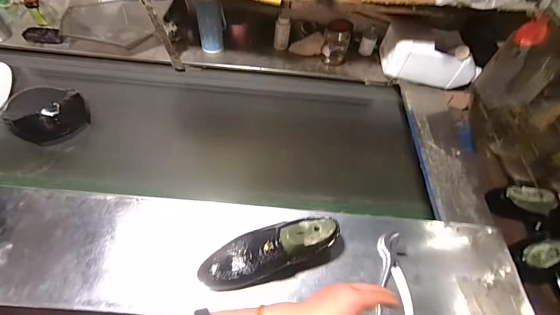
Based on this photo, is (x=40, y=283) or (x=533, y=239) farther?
(x=533, y=239)

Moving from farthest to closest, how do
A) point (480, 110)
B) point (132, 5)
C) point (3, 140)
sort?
point (132, 5)
point (480, 110)
point (3, 140)

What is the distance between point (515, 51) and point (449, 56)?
15.3 cm

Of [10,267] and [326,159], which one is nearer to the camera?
[10,267]

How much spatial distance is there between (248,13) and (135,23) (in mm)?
389

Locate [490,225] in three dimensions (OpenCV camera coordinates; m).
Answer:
(0.489, 0.157, 0.690)

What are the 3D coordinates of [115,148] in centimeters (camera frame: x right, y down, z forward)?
(-43.6, -2.3, 79.6)

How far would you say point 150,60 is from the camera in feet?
3.117

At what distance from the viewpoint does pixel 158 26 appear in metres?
0.814

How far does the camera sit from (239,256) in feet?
1.789

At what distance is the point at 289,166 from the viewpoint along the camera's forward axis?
0.858m

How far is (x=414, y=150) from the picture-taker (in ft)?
2.700

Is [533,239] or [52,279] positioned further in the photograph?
[533,239]

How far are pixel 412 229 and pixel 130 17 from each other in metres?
1.088

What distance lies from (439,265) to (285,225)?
0.336m

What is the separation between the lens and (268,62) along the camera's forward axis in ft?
3.144

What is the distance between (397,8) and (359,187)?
45.1cm

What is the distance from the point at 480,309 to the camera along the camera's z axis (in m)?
0.578

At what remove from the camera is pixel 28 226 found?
1.968 ft

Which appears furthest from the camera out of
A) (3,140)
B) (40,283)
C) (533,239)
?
(3,140)

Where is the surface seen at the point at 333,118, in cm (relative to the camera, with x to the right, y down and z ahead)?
(15.9, -11.5, 89.0)

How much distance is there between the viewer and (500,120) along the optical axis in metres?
1.014

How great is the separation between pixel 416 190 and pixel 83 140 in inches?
34.05
